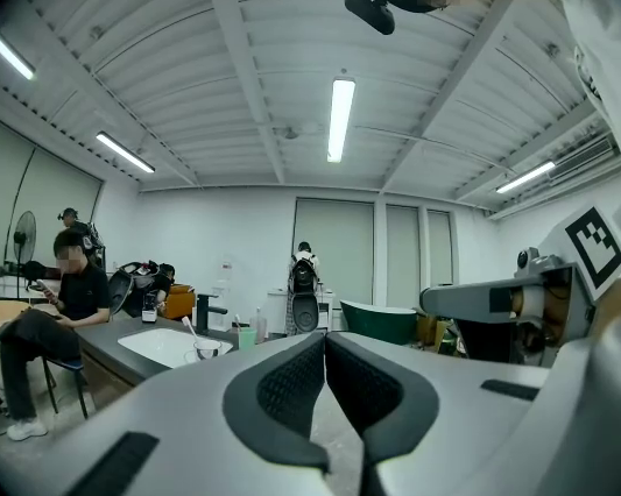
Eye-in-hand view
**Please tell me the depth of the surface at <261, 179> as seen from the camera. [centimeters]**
It's 310.8 cm away.

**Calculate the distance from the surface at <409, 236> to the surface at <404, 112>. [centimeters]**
252.8 cm or so.

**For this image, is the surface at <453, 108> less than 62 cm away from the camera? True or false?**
false

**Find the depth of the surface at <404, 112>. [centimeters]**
Close to 151.9 cm.

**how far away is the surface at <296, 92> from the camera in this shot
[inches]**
It's about 57.8 in away.

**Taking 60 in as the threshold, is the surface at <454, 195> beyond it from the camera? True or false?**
true

